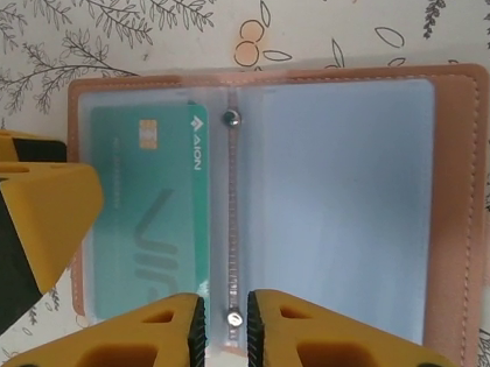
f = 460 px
Input: What sign is the tan cover at column 462, row 84's horizontal offset from centre if leftward counts as positive, positive or negative?
Output: Negative.
Input: To get the tan cover at column 462, row 84 centred in the shot as soon as possible, should the camera turn left or right?
Output: Right.
